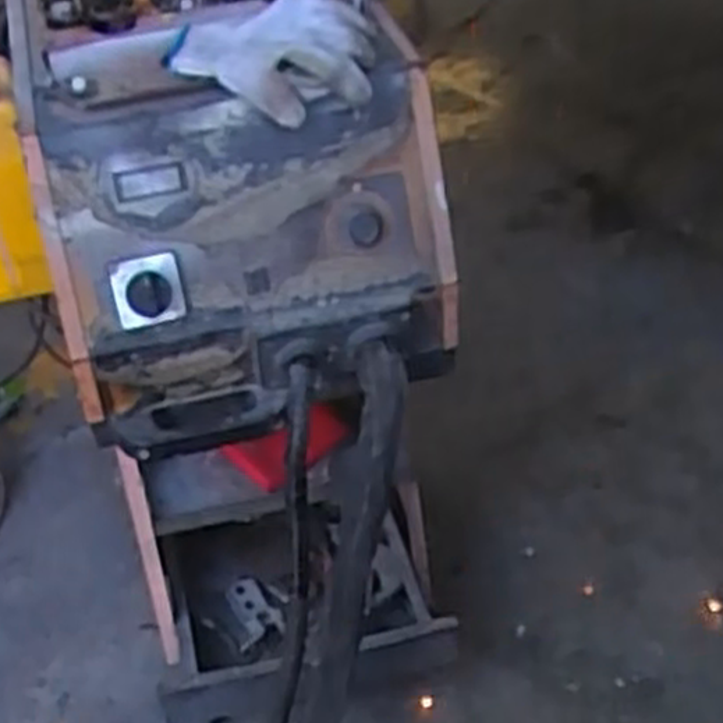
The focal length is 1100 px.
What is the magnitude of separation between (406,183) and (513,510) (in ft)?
2.60

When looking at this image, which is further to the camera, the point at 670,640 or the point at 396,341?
the point at 670,640

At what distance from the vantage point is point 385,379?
40.89 inches

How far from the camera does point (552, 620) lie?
1578 millimetres

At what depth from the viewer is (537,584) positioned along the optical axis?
1.61 metres

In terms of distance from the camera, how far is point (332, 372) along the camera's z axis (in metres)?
1.07

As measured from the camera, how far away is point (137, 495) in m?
1.33

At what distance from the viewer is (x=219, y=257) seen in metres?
1.01

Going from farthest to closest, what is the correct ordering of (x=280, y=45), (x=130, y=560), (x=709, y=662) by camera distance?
(x=130, y=560) → (x=709, y=662) → (x=280, y=45)

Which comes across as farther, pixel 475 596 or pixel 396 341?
pixel 475 596

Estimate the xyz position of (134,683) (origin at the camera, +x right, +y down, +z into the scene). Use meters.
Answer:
(-0.316, 0.448, 1.493)

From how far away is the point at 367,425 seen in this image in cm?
106.0

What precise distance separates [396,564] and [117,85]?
0.77 meters

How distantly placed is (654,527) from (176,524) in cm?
78.1

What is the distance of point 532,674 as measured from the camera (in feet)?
4.91

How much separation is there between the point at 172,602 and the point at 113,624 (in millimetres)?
203

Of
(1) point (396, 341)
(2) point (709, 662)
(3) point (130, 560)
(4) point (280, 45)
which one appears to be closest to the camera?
(4) point (280, 45)

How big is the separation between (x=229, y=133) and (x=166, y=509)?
48.8cm

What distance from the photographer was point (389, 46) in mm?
1050

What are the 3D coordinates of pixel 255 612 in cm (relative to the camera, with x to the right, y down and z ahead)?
(-14.2, 33.7, 145.5)

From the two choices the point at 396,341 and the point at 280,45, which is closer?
the point at 280,45

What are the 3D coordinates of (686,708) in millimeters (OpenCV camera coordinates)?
(431, 461, 1455)

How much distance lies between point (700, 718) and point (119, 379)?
91.2 cm
